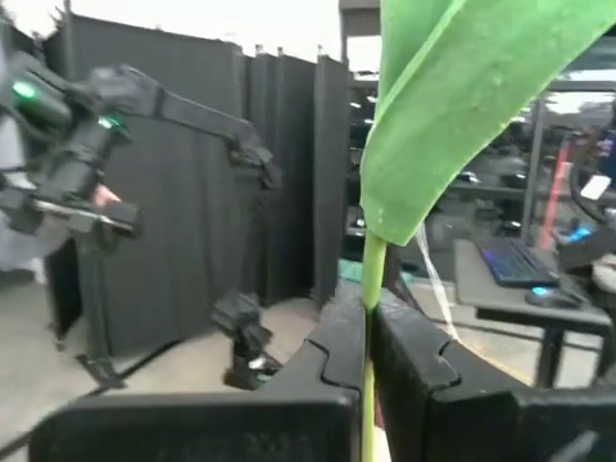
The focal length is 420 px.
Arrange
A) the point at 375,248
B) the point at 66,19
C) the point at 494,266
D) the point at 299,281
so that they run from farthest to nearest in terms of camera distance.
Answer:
1. the point at 299,281
2. the point at 66,19
3. the point at 494,266
4. the point at 375,248

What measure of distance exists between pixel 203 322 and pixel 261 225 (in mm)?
709

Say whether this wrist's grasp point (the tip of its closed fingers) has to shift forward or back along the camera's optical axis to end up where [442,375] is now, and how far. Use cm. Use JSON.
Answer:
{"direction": "back", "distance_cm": 4.8}

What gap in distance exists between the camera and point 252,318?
723mm

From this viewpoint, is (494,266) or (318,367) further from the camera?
(494,266)

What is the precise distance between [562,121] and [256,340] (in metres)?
3.266

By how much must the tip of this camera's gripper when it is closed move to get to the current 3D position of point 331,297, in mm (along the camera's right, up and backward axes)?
(160, -459, -2893)

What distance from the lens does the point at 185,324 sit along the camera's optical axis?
246.2 centimetres

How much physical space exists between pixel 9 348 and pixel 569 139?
13.016 ft

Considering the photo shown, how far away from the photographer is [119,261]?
7.038ft

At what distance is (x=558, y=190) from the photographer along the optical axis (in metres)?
3.041

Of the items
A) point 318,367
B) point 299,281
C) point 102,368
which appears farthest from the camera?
point 299,281

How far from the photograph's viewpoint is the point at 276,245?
288.0 centimetres

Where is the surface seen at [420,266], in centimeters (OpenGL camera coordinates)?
(94.9, -29.6, -344.0)

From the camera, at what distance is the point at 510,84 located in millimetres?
71

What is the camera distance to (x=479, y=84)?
72 mm

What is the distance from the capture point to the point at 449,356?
67mm

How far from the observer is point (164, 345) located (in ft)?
8.019

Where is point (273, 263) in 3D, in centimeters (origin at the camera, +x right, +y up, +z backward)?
(-23.0, -22.7, -290.6)

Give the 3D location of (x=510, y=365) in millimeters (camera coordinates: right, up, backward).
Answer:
(1187, -786, -2352)

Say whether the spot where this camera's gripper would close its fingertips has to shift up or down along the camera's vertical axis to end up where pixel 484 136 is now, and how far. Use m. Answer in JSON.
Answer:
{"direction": "up", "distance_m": 0.036}

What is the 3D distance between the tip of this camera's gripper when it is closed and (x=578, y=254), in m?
0.223

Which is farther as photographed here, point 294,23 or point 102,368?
point 294,23

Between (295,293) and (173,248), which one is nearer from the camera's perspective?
(173,248)

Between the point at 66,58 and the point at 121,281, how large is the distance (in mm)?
1062

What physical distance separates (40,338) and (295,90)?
2154mm

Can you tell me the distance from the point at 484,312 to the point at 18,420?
6.541 feet
